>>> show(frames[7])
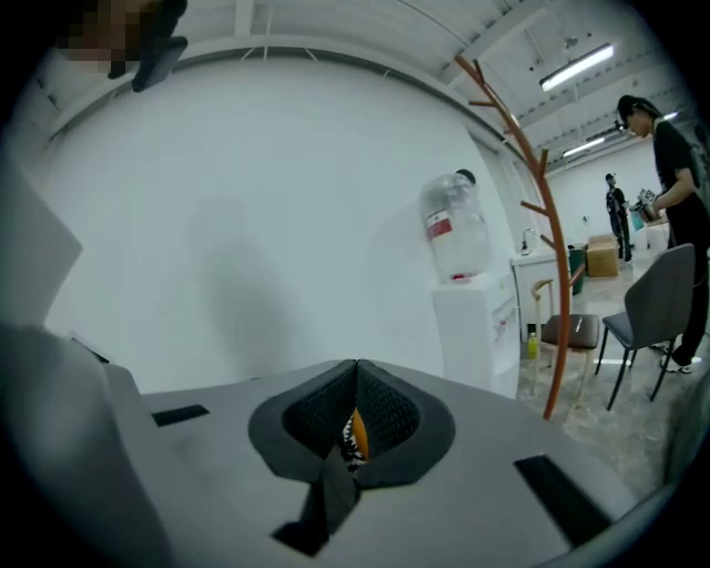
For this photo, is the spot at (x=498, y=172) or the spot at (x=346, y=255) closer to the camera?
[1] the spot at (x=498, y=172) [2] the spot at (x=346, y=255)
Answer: 2
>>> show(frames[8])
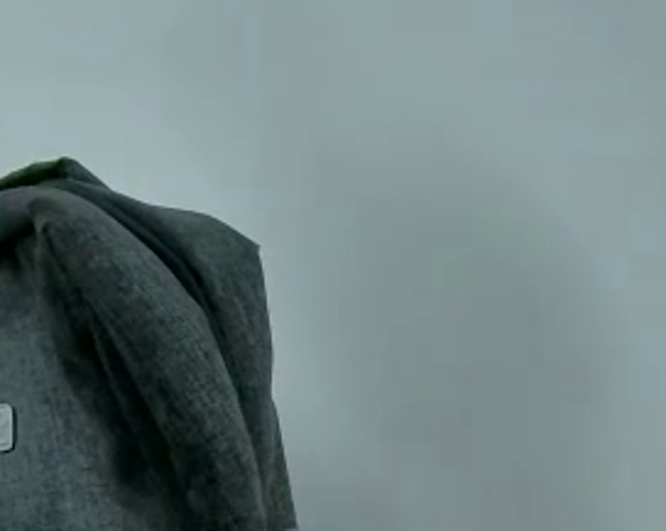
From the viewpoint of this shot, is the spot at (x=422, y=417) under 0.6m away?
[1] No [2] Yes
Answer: 2
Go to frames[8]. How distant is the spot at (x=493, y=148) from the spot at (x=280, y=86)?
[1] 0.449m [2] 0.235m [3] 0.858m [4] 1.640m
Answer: 2
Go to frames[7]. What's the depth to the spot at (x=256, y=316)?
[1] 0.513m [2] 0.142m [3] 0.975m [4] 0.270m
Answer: 1
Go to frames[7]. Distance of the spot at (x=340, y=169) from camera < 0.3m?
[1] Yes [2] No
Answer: 2
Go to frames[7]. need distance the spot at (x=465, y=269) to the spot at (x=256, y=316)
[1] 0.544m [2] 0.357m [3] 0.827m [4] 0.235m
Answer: 3
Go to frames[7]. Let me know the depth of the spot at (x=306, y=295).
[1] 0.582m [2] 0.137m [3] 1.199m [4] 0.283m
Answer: 1
